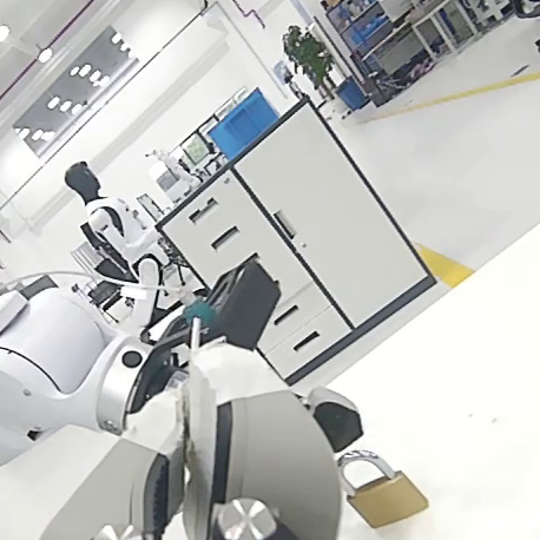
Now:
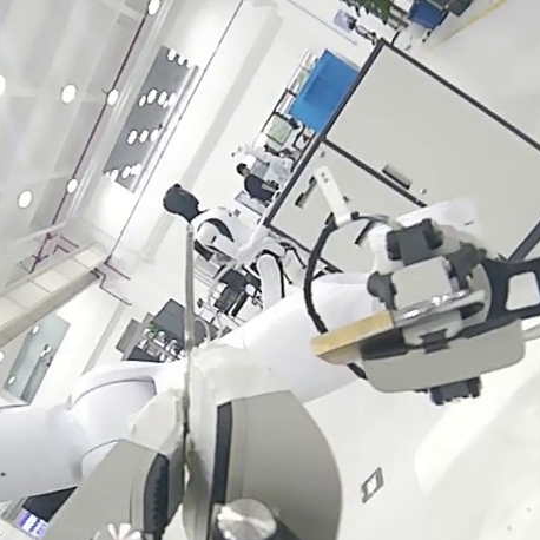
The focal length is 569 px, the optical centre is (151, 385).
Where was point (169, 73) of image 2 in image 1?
[108, 55]
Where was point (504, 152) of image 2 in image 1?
[376, 235]
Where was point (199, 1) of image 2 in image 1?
out of view
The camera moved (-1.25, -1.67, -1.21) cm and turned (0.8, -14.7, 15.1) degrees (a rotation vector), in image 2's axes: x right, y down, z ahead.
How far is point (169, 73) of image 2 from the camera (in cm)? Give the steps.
In image 1: (108, 55)
Lens distortion: small
With the camera's turn undone = (108, 55) rotated by (-0.8, 14.7, -15.1) degrees = (170, 71)
Parallax in y = 71 − 73 = -2 px, too small to triangulate
Depth by eye ≈ 568.4 cm
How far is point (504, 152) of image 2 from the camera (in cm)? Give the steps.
In image 1: (376, 235)
Lens distortion: too large to triangulate
Depth by eye ≈ 165.1 cm
